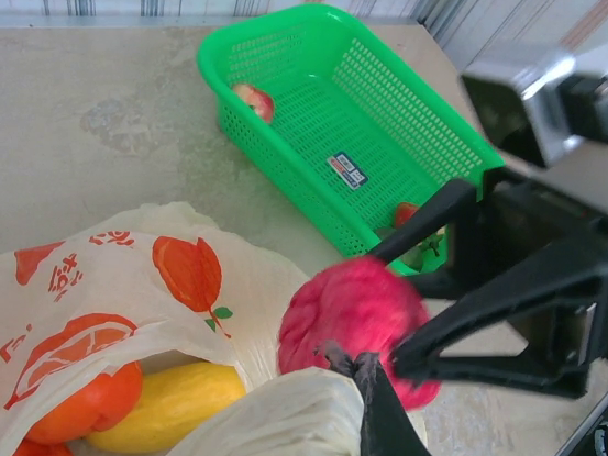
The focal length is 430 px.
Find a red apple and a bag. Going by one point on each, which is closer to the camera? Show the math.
Red apple: pixel (255, 97), depth ≈ 49.7 cm
Bag: pixel (152, 288), depth ≈ 23.6 cm
Comparison: 23.6 < 49.7
Closer: bag
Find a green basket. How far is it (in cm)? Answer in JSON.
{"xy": [350, 99], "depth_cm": 63.9}
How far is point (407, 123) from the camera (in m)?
0.601
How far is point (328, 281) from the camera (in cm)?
17.1
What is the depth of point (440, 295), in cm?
21.8
